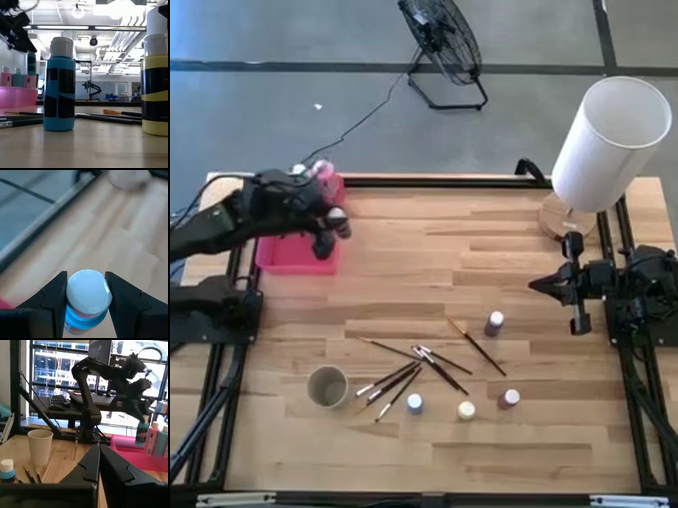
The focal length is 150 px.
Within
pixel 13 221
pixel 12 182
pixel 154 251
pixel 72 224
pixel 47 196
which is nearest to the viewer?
pixel 154 251

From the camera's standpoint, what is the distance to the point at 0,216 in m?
1.627

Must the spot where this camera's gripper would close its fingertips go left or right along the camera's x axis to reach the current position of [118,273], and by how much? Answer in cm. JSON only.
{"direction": "right", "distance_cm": 7.2}

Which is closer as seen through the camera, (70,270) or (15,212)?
(70,270)

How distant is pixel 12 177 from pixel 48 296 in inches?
100.80

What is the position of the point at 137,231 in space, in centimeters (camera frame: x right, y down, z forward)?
(14.3, -5.9, 41.6)

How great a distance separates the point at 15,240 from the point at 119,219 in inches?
11.31

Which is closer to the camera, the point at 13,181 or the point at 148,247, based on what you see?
the point at 148,247

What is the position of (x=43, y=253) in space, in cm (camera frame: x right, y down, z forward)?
(-9.5, -0.2, 35.2)

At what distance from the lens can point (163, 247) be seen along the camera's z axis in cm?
39.0

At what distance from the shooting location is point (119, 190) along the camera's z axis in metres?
0.527

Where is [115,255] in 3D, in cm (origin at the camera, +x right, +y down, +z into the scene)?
(7.4, 0.4, 36.4)

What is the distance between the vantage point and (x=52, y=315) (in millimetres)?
60

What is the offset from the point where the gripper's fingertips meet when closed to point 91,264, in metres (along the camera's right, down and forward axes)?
(0.014, 0.003, 0.235)

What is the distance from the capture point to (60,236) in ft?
1.269

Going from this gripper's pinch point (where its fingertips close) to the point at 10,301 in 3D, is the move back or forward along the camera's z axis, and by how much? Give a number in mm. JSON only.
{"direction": "forward", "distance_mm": 170}

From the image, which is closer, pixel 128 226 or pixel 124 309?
pixel 124 309

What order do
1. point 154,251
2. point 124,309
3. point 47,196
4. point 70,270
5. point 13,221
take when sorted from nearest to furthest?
point 124,309 < point 70,270 < point 154,251 < point 13,221 < point 47,196

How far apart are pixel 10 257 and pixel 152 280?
31.4cm

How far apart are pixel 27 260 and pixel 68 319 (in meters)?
0.269

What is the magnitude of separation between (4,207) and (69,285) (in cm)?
196.1

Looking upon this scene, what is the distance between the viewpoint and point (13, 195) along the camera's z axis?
1.866 metres

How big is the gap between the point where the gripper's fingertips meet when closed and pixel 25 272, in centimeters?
24.7

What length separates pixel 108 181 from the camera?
1.836 feet

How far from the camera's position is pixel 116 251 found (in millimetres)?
372

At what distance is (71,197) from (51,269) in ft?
0.822

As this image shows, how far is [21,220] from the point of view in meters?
1.605
